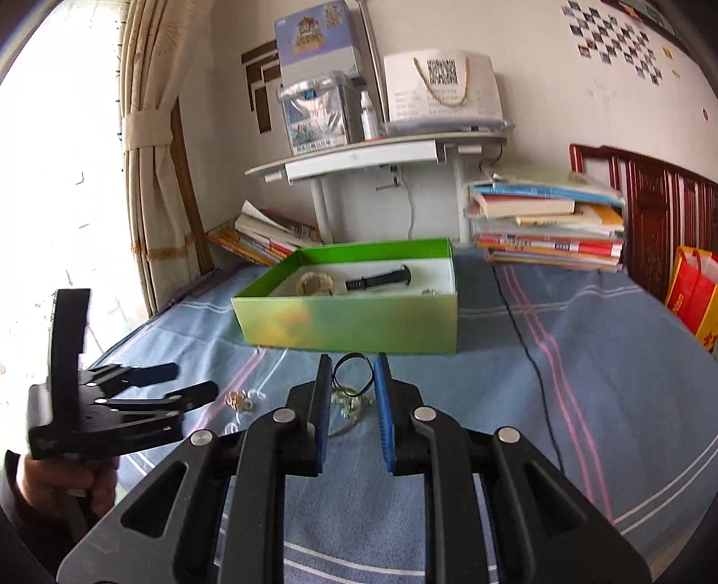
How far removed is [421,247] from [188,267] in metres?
0.54

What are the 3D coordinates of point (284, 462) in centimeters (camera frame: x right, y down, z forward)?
(-1.9, 4.5, 6.2)

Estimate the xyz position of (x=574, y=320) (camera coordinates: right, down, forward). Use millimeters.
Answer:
(279, 36, 269)

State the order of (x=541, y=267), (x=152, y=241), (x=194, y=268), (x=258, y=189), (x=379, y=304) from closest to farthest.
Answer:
(x=379, y=304)
(x=541, y=267)
(x=152, y=241)
(x=194, y=268)
(x=258, y=189)

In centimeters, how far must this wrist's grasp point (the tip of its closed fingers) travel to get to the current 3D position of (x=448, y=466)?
7.9

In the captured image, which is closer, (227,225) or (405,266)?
(405,266)

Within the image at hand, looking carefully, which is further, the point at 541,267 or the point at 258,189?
the point at 258,189

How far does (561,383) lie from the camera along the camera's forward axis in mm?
201

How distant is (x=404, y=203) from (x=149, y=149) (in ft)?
2.09

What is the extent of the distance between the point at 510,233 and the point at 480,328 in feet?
0.69

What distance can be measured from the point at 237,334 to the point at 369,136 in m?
0.45

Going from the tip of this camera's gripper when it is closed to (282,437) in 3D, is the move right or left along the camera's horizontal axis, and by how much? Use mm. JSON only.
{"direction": "left", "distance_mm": 22}

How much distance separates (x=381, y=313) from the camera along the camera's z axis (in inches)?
11.05

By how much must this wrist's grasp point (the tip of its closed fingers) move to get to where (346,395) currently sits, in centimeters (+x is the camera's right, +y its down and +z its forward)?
(-0.9, 5.9, 11.6)

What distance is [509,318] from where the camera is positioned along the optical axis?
0.32 metres

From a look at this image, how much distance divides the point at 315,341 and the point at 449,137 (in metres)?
0.34

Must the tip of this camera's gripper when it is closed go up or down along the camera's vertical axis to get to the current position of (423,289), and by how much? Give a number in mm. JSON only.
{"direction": "up", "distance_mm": 41}

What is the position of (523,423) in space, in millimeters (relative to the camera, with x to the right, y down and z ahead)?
(140, 109, 179)

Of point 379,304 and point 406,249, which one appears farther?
point 406,249

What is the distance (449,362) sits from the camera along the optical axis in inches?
10.78

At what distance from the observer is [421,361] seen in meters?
0.28

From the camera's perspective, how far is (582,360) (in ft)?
0.70

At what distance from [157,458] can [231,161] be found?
2.643ft

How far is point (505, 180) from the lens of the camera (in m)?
0.37

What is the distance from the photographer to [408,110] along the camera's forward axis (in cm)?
47.0

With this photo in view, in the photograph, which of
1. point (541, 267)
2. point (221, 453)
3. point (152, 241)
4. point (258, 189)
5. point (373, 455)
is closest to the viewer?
point (221, 453)

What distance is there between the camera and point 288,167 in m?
0.42
